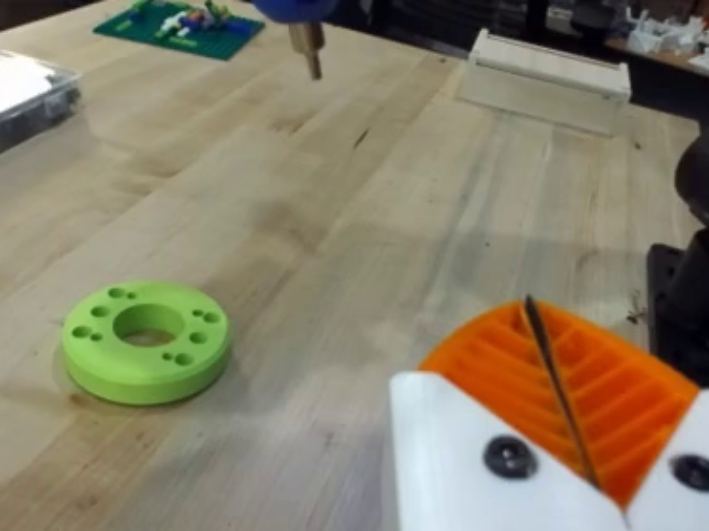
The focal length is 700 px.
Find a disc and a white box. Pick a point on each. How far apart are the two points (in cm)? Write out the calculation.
Disc: at (146, 340), depth: about 40.5 cm
White box: at (547, 77), depth: about 82.5 cm
Gap across the image: about 44.5 cm
Depth gap = 82.5 - 40.5 = 42.0 cm
Straight-line distance = sqrt(gap across the image^2 + depth gap^2) = sqrt(44.5^2 + 42.0^2) = 61.2 cm
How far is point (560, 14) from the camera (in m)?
1.801
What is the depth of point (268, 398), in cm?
38.8
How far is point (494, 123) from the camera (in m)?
0.794
